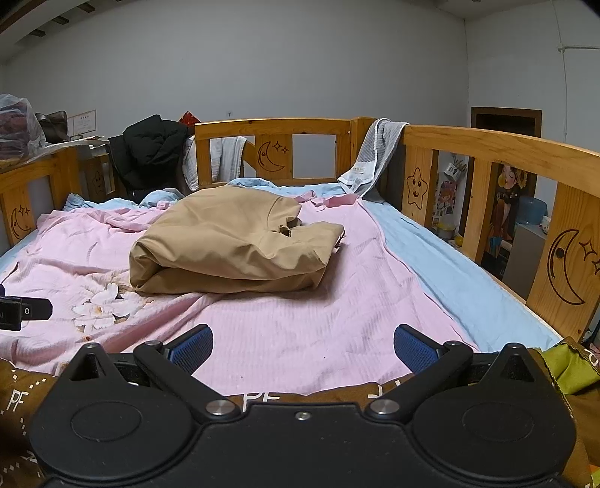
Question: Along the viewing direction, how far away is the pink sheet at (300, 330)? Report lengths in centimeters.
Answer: Around 29.7 centimeters.

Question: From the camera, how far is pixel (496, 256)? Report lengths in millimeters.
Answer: Approximately 2241 millimeters.

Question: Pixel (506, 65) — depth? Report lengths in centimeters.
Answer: I'd estimate 168.9 centimeters.

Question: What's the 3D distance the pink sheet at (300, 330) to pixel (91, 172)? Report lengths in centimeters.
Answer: Straight line: 119.7 centimeters.

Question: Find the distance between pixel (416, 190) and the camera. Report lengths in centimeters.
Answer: I'd estimate 66.5 centimeters.

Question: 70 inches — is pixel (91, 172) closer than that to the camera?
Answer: Yep.

